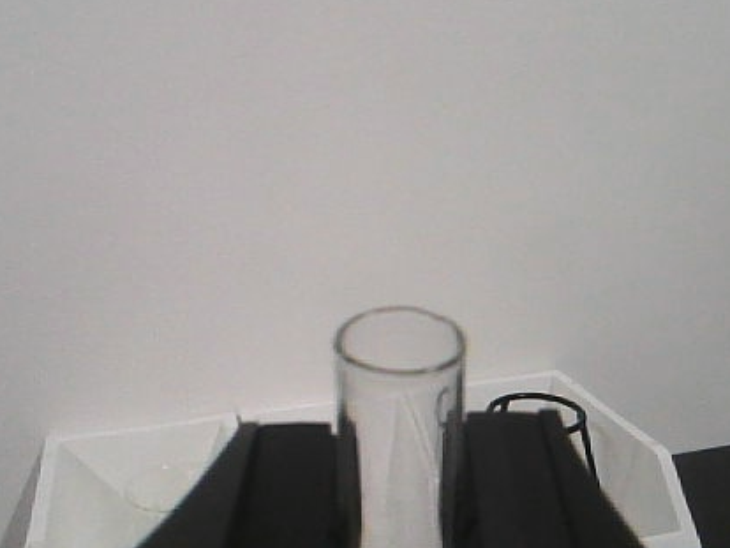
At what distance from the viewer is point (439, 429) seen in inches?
4.21

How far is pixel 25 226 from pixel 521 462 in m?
0.652

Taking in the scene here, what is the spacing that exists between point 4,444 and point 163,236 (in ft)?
0.694

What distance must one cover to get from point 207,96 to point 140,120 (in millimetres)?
56

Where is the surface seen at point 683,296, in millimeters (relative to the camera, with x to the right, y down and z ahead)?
(322, 23, 876)

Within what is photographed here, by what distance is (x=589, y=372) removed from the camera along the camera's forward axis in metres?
0.867

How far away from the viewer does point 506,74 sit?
76.5 centimetres

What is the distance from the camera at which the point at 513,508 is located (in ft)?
0.304

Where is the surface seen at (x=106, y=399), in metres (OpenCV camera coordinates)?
(-0.215, 0.104, 0.739)

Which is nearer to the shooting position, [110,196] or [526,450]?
[526,450]

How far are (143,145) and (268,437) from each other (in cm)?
62.0

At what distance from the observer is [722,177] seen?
85.3cm

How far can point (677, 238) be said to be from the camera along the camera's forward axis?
0.857m

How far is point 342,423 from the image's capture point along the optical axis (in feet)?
0.363

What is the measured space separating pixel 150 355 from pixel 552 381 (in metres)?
0.374

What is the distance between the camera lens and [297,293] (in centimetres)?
76.2

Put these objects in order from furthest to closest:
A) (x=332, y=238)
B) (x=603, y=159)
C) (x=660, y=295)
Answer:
(x=660, y=295), (x=603, y=159), (x=332, y=238)

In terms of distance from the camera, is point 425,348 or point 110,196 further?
point 110,196

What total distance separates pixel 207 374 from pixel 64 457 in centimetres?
12.9

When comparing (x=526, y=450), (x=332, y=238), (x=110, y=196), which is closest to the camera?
(x=526, y=450)

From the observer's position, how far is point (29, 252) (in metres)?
0.692

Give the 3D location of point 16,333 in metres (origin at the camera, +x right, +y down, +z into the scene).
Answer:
(-0.275, 0.047, 0.705)
